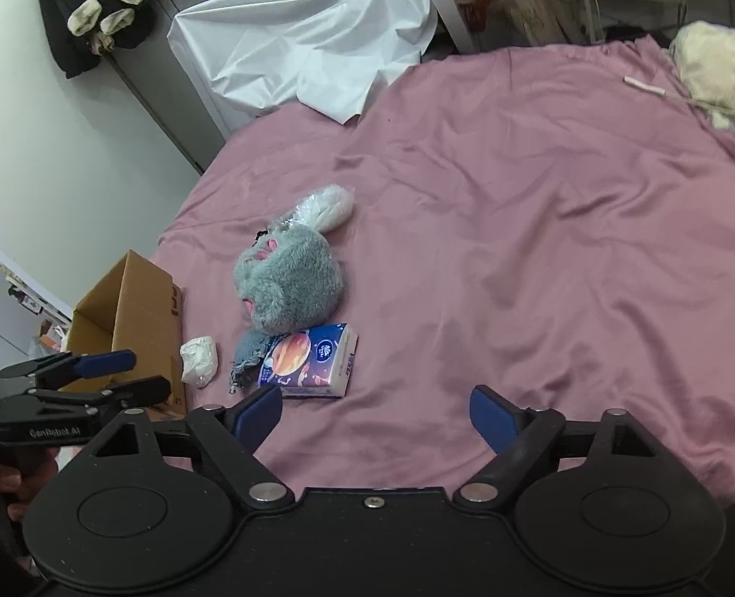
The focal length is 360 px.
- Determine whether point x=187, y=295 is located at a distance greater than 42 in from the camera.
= No
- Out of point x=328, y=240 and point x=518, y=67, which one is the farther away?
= point x=518, y=67
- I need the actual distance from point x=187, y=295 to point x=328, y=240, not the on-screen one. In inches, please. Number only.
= 8.8
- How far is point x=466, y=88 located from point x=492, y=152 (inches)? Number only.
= 6.3
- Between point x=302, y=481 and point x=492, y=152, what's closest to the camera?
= point x=302, y=481
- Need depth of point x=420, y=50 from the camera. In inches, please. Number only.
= 23.2
